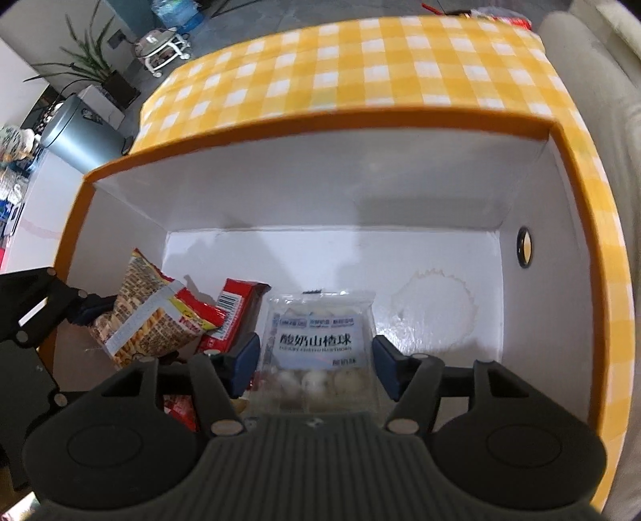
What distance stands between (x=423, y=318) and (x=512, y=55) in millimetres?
343

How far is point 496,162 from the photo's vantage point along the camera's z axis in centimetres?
12.0

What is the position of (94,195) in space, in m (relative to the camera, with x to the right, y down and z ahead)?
(-0.172, -0.058, 0.181)

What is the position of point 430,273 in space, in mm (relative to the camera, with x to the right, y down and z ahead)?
(78, 2, 196)

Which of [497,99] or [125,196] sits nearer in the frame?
[125,196]

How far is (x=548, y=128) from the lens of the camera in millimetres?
90

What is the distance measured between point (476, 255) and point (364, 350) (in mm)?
114

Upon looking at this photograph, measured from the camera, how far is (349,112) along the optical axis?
113 mm

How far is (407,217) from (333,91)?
0.580 feet

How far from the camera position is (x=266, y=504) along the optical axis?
36 millimetres

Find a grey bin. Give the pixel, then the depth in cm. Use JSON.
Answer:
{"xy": [76, 132], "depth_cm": 79.6}

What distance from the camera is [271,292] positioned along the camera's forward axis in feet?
0.740

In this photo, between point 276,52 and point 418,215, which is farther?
point 276,52

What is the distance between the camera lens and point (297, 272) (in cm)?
22.4

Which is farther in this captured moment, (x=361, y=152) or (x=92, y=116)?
(x=92, y=116)

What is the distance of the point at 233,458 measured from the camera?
4.6cm

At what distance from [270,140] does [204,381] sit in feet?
0.361

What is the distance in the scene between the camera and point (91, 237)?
7.20 inches

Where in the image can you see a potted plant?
(92,60)
